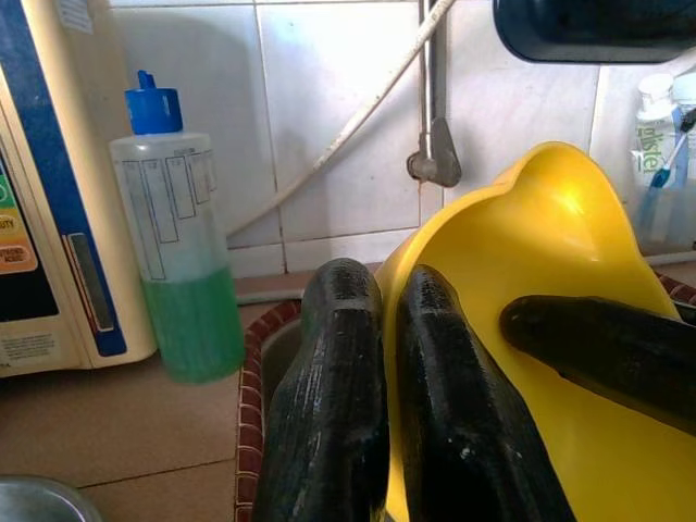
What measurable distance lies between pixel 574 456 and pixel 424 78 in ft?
1.286

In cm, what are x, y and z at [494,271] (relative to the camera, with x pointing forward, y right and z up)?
(16.0, 5.2, -0.4)

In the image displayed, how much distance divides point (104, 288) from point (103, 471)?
11.1 cm

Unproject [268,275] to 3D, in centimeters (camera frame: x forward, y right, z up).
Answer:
(49.8, -9.6, -1.6)

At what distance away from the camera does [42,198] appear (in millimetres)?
260

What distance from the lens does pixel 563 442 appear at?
15.1 centimetres

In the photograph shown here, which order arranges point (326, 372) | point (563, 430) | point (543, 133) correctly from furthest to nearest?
1. point (543, 133)
2. point (563, 430)
3. point (326, 372)

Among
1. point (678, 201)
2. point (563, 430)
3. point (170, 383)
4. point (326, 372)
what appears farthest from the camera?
point (678, 201)

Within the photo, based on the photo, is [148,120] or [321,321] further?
[148,120]

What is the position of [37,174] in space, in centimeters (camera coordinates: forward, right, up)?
(25.5, -18.5, 5.1)

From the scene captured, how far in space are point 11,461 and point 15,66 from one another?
0.744 ft

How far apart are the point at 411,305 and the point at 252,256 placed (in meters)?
0.424

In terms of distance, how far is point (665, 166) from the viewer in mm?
455

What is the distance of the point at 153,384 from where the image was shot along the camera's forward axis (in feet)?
1.044

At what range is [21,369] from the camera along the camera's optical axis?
294 mm

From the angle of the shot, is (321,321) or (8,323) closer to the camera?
(321,321)

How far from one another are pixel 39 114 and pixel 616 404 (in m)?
0.314

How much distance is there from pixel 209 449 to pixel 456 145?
0.399m

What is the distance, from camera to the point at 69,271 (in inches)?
10.93

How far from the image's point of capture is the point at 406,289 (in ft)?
0.303

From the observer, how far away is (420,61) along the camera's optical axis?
0.443 meters

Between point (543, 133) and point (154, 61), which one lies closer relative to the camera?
point (154, 61)

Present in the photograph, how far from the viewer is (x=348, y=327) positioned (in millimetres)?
71
